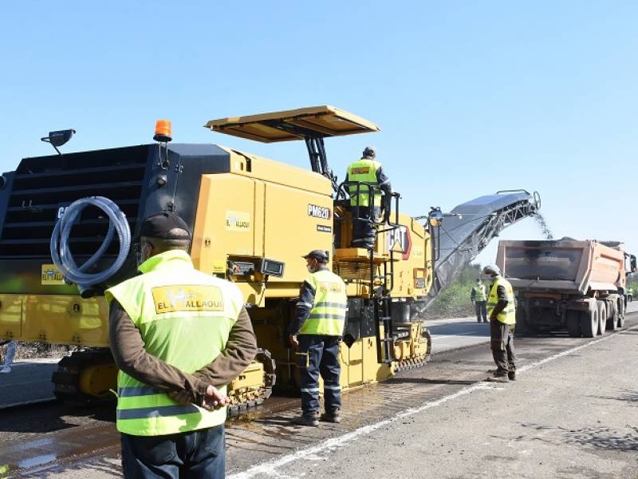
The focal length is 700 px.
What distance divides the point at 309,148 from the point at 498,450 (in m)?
5.21

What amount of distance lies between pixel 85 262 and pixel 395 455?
337cm

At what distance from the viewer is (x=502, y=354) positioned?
1011cm

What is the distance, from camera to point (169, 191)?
6619 millimetres

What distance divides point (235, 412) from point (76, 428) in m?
1.55

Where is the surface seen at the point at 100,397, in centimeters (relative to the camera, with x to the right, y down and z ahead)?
(-234, 169, 749)

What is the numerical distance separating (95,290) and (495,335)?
6052 millimetres

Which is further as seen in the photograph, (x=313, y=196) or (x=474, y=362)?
(x=474, y=362)

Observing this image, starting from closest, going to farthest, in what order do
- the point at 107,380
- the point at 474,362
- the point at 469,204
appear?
the point at 107,380 → the point at 474,362 → the point at 469,204

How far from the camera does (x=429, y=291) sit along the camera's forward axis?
12.5 metres

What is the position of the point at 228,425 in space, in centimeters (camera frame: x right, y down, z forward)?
(-89, 183, 692)

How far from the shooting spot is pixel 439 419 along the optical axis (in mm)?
7334

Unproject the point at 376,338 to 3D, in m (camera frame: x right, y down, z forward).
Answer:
(0.78, 1.34, 9.47)

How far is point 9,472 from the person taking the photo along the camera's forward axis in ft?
17.6

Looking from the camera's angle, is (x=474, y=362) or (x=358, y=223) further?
(x=474, y=362)

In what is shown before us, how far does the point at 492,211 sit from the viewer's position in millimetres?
16988

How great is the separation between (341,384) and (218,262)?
2.99 m

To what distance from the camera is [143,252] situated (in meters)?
3.12

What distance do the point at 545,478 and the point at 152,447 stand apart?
3.55m

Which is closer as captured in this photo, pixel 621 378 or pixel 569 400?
pixel 569 400

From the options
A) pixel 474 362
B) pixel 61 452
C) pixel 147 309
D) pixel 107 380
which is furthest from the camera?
pixel 474 362

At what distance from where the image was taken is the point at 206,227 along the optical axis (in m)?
6.49

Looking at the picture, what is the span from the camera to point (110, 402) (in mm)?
7837
